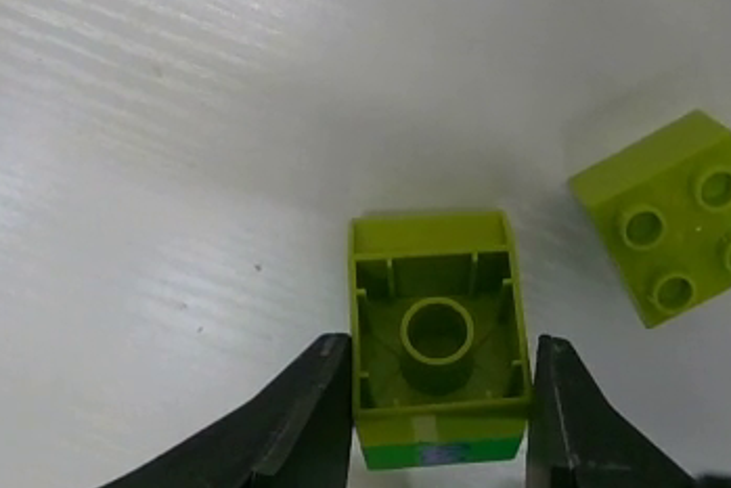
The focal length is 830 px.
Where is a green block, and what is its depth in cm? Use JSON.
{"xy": [673, 204], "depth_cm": 16.1}
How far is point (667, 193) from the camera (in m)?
0.160
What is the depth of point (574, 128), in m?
0.172
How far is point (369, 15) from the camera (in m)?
0.160
